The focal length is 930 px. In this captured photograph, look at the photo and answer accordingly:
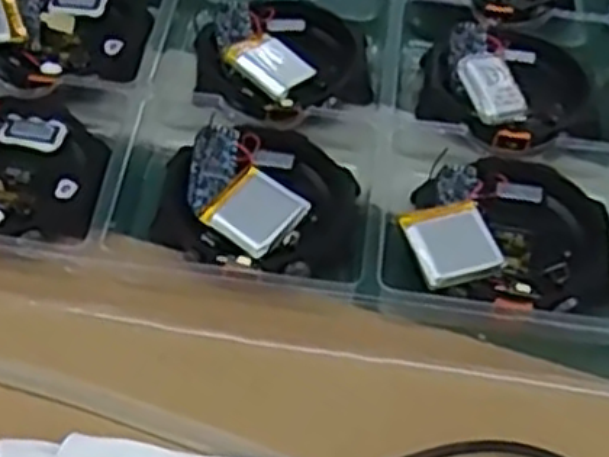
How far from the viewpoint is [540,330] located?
0.773ft

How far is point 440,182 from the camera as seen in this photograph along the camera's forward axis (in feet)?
0.850

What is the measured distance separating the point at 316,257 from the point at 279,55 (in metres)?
0.069

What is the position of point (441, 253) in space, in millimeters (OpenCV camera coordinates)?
(35, 6, 240)

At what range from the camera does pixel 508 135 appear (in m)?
0.277

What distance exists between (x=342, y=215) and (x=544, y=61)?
0.094m

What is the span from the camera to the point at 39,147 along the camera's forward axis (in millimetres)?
268

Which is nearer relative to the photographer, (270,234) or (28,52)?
(270,234)

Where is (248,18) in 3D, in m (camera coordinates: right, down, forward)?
(-0.018, -0.067, 0.298)

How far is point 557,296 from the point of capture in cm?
24.1

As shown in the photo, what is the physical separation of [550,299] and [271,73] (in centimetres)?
10.3

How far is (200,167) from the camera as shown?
0.846 ft

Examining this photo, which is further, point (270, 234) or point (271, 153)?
point (271, 153)

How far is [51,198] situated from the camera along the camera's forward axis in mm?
256

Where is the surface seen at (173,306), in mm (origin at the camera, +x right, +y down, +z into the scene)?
(-34, 20, 242)

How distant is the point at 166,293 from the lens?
0.242 m

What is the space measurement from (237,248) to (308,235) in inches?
0.88

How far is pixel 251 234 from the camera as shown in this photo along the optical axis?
9.46 inches

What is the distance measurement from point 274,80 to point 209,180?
3.9 centimetres

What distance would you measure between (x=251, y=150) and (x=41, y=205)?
60 mm

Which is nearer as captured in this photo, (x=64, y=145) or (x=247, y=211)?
(x=247, y=211)
